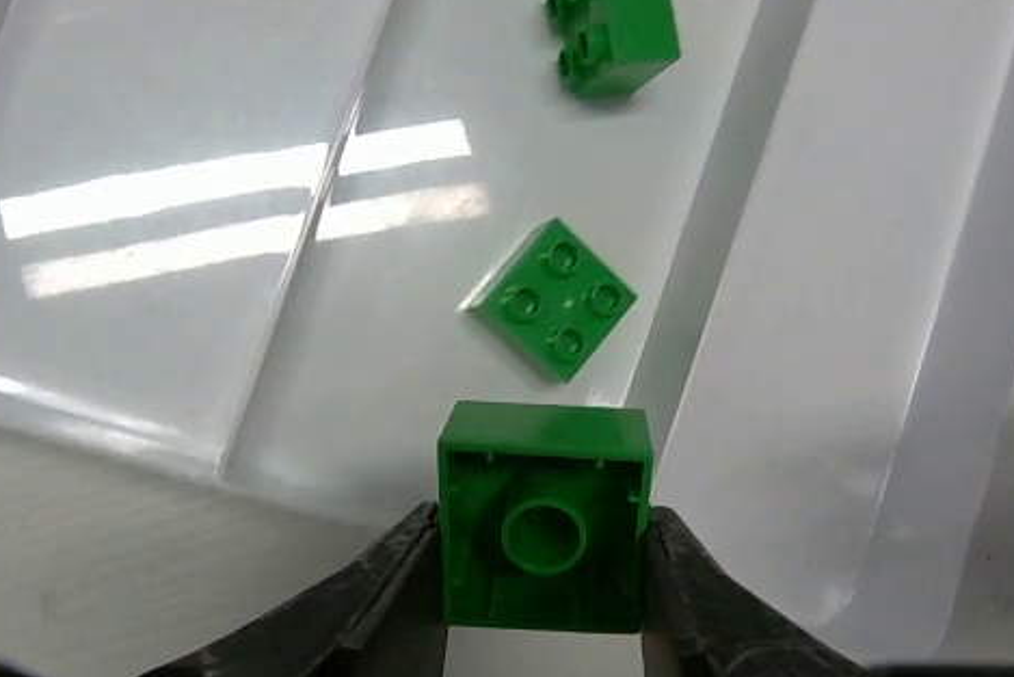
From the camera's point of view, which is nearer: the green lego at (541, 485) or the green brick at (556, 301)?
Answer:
green lego
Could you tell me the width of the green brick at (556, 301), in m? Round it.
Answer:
0.03
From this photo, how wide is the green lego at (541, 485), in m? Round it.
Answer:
0.03
